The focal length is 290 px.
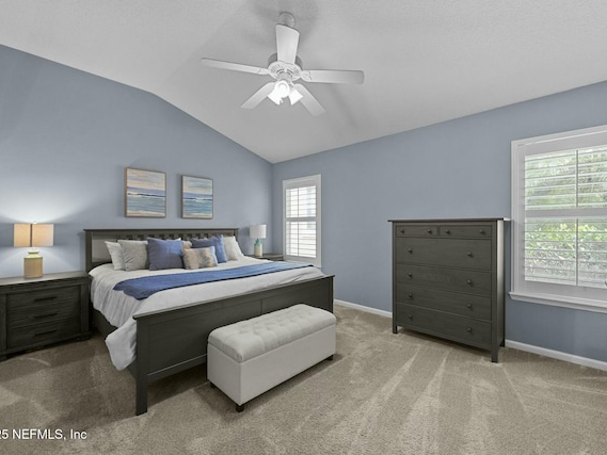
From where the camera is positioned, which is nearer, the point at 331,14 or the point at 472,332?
the point at 331,14

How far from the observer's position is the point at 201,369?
104 inches

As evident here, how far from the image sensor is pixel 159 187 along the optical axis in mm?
4340

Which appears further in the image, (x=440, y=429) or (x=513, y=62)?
(x=513, y=62)

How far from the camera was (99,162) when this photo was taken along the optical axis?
12.6 ft

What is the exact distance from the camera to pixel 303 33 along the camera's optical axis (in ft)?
8.62

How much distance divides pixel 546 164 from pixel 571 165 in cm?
18

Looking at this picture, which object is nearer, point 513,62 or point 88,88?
point 513,62

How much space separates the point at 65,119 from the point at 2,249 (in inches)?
63.8

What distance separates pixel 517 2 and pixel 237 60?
8.29 feet

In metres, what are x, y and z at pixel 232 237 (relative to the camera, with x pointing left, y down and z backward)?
(1.14, 0.15, -4.73)

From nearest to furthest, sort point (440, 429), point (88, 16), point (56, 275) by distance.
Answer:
point (440, 429) < point (88, 16) < point (56, 275)

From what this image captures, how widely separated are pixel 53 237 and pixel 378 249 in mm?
4074

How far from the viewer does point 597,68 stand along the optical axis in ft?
7.95

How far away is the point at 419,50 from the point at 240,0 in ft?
5.31

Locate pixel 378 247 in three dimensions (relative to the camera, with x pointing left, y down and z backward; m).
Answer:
(-1.09, 0.29, -4.22)

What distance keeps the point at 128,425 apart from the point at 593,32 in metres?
4.27

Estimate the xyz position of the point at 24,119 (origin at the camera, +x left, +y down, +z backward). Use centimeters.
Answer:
(309, -120, -332)

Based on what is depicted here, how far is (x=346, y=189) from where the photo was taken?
181 inches

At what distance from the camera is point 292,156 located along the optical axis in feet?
17.5

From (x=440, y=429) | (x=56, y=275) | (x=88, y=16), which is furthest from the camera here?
(x=56, y=275)

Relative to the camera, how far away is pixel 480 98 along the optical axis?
305 cm

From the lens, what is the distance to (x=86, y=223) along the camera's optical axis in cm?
377
